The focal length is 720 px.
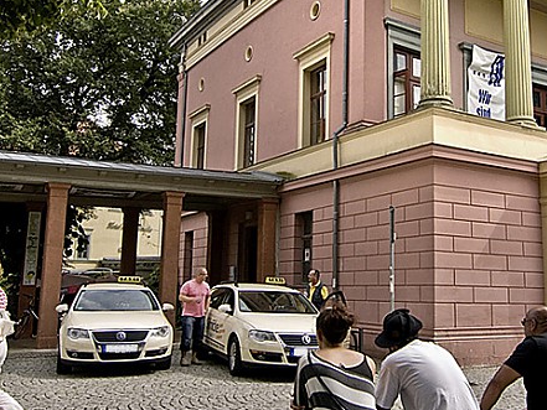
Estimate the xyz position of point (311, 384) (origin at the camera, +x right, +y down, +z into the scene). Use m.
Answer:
(0.25, 1.12, 4.61)

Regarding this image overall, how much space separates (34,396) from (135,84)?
25279mm

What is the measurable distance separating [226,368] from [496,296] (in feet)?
19.3

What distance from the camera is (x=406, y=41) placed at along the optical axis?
18322 millimetres

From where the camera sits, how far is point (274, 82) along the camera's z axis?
73.4 ft

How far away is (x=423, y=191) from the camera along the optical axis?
15.0 meters

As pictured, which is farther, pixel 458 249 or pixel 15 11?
pixel 458 249

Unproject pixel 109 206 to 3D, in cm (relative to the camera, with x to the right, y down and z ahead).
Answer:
(-487, 1, 2209)

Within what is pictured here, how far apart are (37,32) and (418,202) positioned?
29.0 ft

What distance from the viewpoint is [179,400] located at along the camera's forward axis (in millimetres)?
10560

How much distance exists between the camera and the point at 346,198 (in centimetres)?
1772

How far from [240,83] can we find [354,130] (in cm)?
816

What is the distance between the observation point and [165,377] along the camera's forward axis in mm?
12963

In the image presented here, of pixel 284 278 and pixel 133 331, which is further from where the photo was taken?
pixel 284 278

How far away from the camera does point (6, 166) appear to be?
55.6ft

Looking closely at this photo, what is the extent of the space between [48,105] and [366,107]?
65.2 feet

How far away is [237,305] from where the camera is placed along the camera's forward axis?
13.9 m

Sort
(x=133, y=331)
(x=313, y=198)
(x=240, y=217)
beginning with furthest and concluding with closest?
1. (x=240, y=217)
2. (x=313, y=198)
3. (x=133, y=331)

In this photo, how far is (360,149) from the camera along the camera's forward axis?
1739cm

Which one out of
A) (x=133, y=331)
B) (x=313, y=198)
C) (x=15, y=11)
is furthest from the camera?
(x=313, y=198)

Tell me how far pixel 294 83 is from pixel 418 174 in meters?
7.11

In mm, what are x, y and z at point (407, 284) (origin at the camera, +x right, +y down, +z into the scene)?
(2837, 1672, 15277)

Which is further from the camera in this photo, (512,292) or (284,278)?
(284,278)
